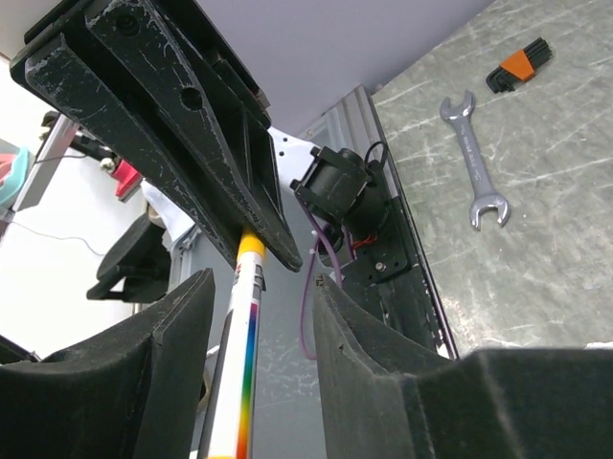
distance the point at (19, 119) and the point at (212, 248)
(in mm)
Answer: Looks like 2779 millimetres.
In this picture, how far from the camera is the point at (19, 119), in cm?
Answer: Looks like 280 centimetres.
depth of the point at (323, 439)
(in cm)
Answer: Depth: 51 centimetres.
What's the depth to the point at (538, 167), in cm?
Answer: Looks like 48 centimetres.
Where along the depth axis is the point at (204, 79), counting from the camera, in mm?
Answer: Estimated at 180 millimetres.
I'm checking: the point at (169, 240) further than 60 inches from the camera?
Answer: No
